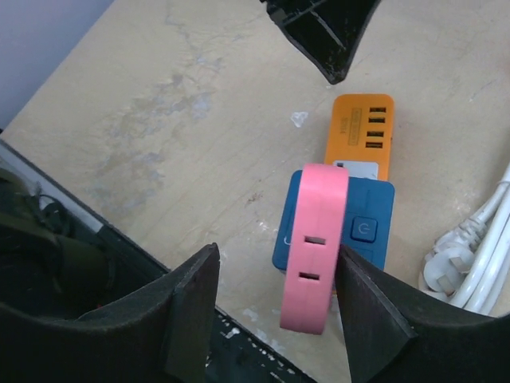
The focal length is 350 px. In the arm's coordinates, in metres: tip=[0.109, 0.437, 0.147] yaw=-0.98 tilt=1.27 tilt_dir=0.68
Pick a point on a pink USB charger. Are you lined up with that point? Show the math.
Pink USB charger: at (323, 189)
Spot straight below the gripper: (325, 302)
Error right in the image ~ 0.026 m
Error up in the image ~ 0.013 m
Image right, in the arm's axes = (cos(yaw), sin(yaw)) = (cos(-0.98), sin(-0.98)) = (0.557, -0.830)
Image up, in the arm's axes = (-sin(yaw), cos(yaw)) = (0.830, 0.557)
Move = error right * image right + error up * image up = 0.026 * (0.557, -0.830) + 0.013 * (0.830, 0.557) = (0.025, -0.014) m
Goal = tip + move = (0.109, 0.437) + (0.025, -0.014) = (0.134, 0.423) m
Length of the move = sqrt(0.025**2 + (-0.014)**2) = 0.029 m
Lined up (within 0.02 m)? 0.029 >= 0.02, so no
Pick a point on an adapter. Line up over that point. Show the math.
Adapter: at (362, 115)
Spot straight below the gripper: (325, 302)
Error right in the image ~ 0.044 m
Error up in the image ~ 0.137 m
Image right, in the arm's axes = (cos(yaw), sin(yaw)) = (cos(-0.98), sin(-0.98)) = (0.557, -0.830)
Image up, in the arm's axes = (-sin(yaw), cos(yaw)) = (0.830, 0.557)
Move = error right * image right + error up * image up = 0.044 * (0.557, -0.830) + 0.137 * (0.830, 0.557) = (0.138, 0.040) m
Goal = tip + move = (0.109, 0.437) + (0.138, 0.040) = (0.247, 0.477) m
Length of the move = sqrt(0.138**2 + 0.040**2) = 0.144 m
Lined up already (within 0.02 m)? 0.144 >= 0.02, so no
